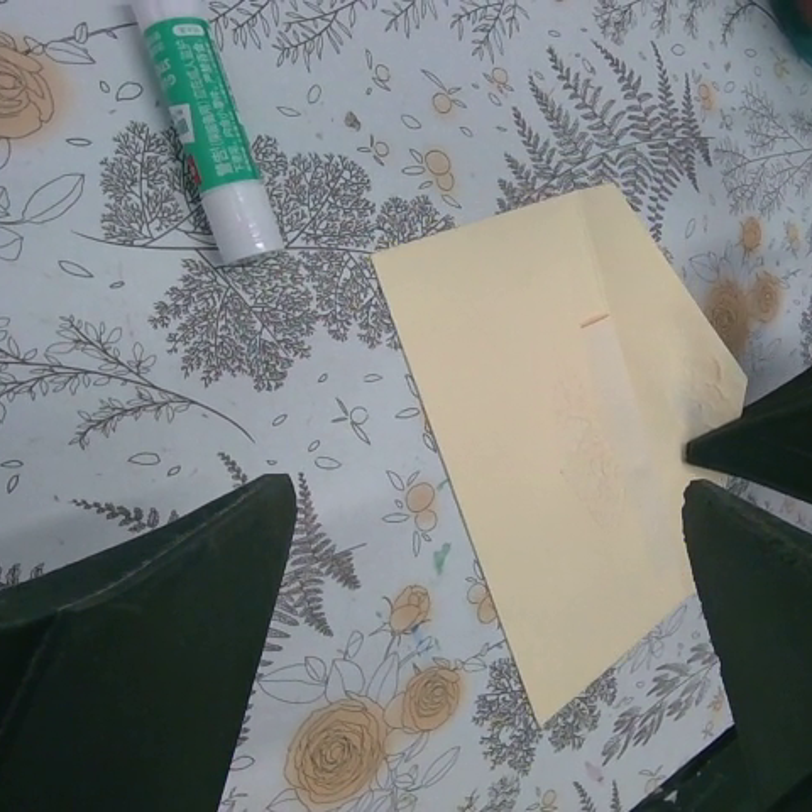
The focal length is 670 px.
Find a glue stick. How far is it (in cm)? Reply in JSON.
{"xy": [185, 58], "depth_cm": 19.0}
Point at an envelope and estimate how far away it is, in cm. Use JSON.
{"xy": [567, 362], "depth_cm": 30.5}
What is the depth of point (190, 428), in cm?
21.2
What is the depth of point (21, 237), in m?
0.184
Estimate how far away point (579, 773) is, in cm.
31.7
